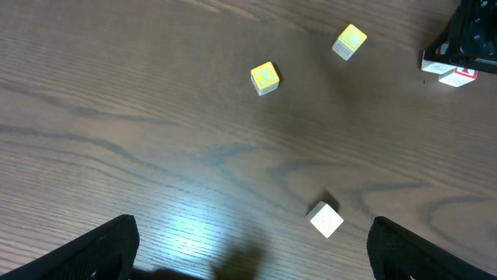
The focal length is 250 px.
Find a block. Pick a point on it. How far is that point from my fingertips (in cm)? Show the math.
Where the fingertips would meet: at (248, 229), depth: about 9.5 cm
Block: at (323, 217), depth: about 31.0 cm
Ahead = object depth - fingertip depth = 31.0 - 9.5 = 21.5 cm
Right of the fingertips: about 9.0 cm
Down from the fingertips: about 6.1 cm
Total distance = sqrt(ahead^2 + right^2 + down^2) = sqrt(21.5^2 + 9.0^2 + 6.1^2) = 24.1 cm
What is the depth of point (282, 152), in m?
0.35
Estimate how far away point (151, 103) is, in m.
0.36
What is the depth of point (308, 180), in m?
0.34
